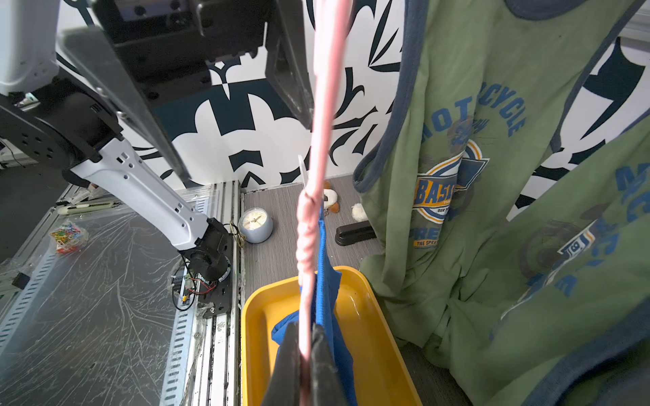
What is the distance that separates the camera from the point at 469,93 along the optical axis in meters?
0.260

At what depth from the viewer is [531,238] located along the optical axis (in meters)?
0.337

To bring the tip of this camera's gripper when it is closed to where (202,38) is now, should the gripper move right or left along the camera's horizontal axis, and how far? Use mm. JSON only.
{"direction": "left", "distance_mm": 80}

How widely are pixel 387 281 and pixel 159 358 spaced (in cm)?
45.6

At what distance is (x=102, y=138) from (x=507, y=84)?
0.539 metres

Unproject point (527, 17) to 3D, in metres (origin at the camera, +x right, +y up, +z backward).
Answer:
(0.220, 0.179, -0.233)

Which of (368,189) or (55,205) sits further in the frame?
(55,205)

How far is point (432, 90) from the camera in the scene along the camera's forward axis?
0.258 metres

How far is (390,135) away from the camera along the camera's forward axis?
27.8 cm

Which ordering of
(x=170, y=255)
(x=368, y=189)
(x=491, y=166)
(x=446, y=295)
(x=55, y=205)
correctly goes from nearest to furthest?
(x=368, y=189), (x=491, y=166), (x=446, y=295), (x=170, y=255), (x=55, y=205)

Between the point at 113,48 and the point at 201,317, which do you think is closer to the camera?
the point at 113,48

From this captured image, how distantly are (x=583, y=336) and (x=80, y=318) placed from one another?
78.9 centimetres

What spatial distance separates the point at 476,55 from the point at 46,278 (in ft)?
3.110

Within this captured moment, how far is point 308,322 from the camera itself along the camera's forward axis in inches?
3.20

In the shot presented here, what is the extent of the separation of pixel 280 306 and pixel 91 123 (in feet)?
1.383

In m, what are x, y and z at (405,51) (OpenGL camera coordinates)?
(0.091, 0.140, -0.222)

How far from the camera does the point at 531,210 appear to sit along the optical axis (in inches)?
13.30

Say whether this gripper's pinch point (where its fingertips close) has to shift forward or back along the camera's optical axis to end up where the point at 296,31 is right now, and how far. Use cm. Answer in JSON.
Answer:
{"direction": "forward", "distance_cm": 6.7}

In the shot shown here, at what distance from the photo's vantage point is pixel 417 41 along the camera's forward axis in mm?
214

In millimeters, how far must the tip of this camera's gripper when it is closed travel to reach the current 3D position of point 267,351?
412

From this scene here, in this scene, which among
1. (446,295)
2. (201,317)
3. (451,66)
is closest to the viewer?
(451,66)

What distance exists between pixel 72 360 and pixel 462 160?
79.8cm

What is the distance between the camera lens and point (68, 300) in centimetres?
52.3

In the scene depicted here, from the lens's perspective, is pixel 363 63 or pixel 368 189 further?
pixel 363 63

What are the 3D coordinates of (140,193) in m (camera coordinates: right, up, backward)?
(-0.268, 0.016, -0.354)

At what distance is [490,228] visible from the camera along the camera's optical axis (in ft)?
1.352

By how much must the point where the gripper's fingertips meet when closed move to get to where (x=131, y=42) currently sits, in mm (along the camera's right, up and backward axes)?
(-114, 146, -47)
